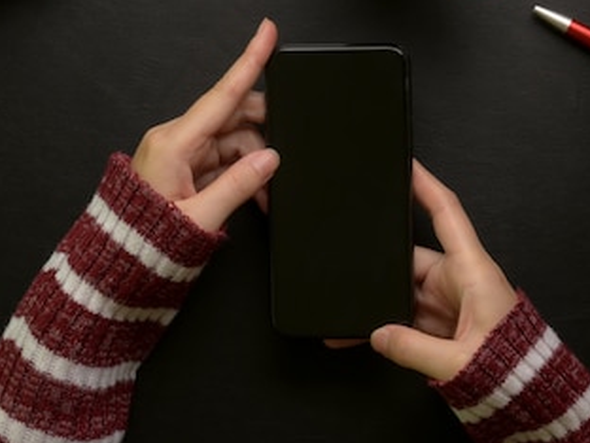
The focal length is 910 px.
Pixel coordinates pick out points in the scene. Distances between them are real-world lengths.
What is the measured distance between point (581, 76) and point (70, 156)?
375 mm

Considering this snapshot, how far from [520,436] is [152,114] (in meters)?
0.35

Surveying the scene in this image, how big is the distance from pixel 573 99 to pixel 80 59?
357mm

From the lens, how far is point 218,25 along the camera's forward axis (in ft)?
2.15

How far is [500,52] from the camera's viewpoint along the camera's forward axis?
0.64 m

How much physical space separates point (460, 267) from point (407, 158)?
0.27 feet

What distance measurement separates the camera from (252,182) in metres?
0.61

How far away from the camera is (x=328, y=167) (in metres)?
0.63

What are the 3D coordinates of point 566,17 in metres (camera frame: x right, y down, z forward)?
(0.19, -0.14, 0.62)

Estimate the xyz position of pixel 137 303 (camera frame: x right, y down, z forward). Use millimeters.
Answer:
(-108, 56, 640)

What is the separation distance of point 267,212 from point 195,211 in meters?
0.06

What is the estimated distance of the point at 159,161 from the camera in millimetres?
620

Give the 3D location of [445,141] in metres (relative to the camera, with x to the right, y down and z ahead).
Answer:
(0.11, -0.06, 0.65)

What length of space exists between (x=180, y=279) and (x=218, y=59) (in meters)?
0.16

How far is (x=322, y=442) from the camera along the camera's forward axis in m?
0.68

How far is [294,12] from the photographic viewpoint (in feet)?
2.12

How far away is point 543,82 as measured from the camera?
0.64 metres

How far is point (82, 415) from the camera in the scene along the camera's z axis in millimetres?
660
